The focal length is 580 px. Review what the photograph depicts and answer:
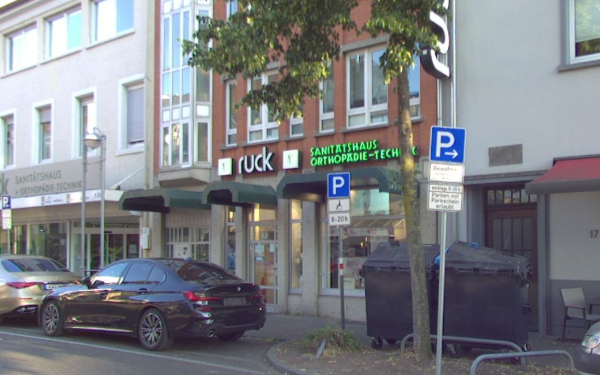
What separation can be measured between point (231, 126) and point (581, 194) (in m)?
9.00

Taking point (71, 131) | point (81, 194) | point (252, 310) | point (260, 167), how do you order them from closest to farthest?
point (252, 310), point (260, 167), point (81, 194), point (71, 131)

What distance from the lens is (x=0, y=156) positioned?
73.9 ft

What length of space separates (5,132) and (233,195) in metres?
14.0

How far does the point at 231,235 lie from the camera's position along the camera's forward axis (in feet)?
50.4

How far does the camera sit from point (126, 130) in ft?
59.0

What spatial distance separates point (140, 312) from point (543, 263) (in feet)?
22.6

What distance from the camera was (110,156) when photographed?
1808 centimetres

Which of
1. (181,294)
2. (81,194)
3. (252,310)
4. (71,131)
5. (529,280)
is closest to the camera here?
(529,280)

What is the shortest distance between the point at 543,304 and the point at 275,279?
20.7 feet

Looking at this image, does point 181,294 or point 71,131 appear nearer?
point 181,294

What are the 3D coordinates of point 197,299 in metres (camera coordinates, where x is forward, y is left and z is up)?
(8.68, 1.51, -1.63)

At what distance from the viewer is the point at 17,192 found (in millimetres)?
18901

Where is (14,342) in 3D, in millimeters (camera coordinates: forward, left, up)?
(10088, 4798, -2557)

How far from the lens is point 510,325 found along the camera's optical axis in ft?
24.1

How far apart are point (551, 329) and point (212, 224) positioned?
8.63 metres

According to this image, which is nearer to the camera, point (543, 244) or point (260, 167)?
point (543, 244)

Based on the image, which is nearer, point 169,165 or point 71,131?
point 169,165

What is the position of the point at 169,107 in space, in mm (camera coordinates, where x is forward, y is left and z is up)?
(15784, 3395, 2017)

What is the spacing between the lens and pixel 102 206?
683 inches

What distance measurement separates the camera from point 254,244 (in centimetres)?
1406

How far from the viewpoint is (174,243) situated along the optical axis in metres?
16.0

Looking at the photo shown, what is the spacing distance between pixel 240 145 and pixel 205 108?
153cm
